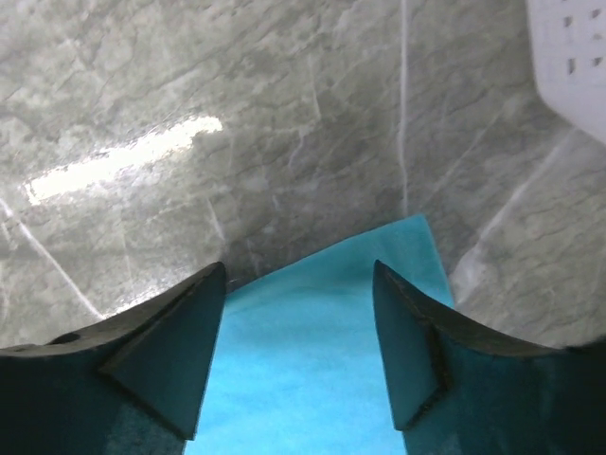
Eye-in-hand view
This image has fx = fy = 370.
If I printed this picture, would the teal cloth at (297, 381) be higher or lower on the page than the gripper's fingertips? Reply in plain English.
The teal cloth at (297, 381) is lower in the picture.
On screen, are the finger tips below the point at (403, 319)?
No.
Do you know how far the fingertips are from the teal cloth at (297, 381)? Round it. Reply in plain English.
Straight-line range from the fingertips to the teal cloth: 6 cm.
